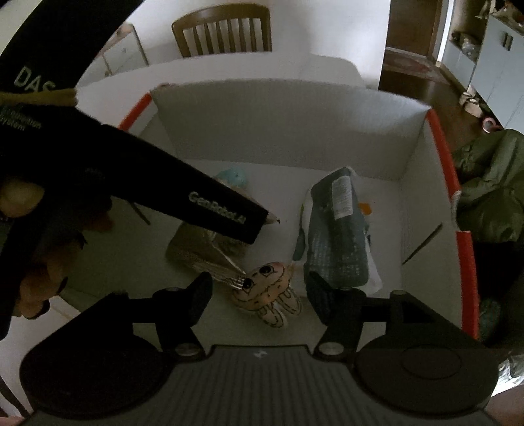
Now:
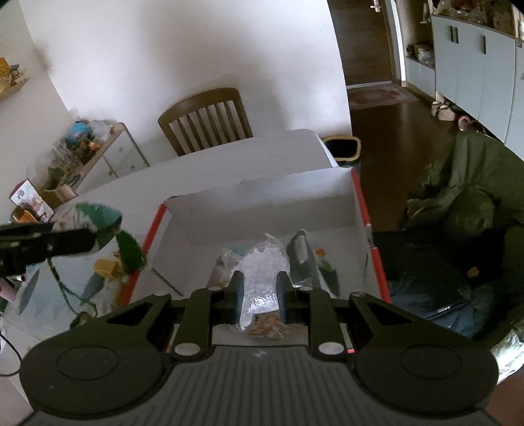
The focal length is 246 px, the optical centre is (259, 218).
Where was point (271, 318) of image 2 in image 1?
[275, 290]
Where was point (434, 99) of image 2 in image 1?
[465, 90]
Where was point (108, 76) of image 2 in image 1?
out of view
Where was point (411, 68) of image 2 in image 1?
[451, 52]
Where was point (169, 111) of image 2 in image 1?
[186, 17]
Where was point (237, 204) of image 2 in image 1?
[254, 110]
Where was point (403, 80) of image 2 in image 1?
[439, 61]
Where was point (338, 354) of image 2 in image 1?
on the gripper
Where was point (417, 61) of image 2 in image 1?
[459, 48]
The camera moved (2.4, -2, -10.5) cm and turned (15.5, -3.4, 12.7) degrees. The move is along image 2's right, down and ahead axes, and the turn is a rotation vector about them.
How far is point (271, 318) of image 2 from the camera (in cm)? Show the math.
Same point in image 1: (275, 290)
Lens distortion: too large to triangulate
Estimated depth ≈ 26.2 cm
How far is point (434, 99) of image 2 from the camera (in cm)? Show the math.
Same point in image 1: (465, 90)
Lens distortion: too large to triangulate
Estimated depth ≈ 175.1 cm
